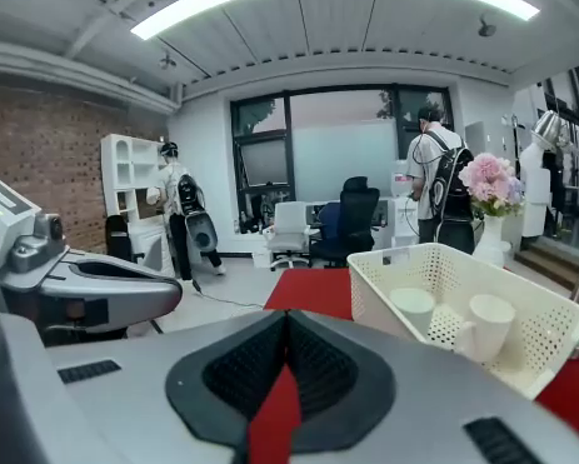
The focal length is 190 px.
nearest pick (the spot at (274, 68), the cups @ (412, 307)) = cups @ (412, 307)
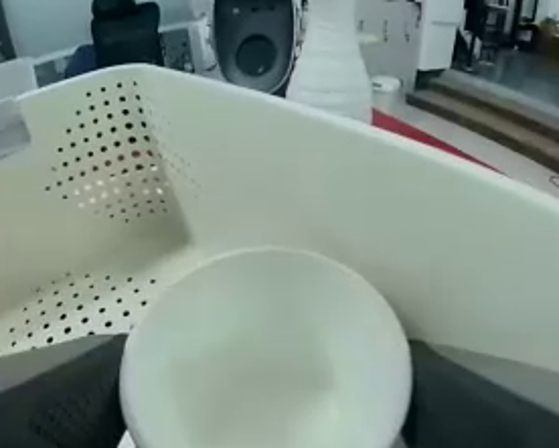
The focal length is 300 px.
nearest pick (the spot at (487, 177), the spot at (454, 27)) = spot at (487, 177)
